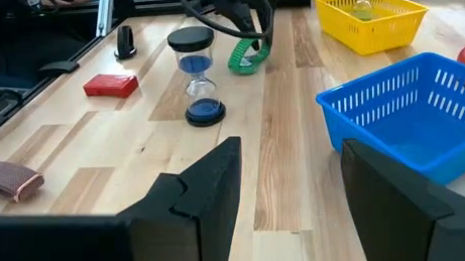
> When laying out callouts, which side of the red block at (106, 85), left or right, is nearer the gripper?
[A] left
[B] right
[B]
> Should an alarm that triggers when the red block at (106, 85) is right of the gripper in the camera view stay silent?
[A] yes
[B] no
[A]
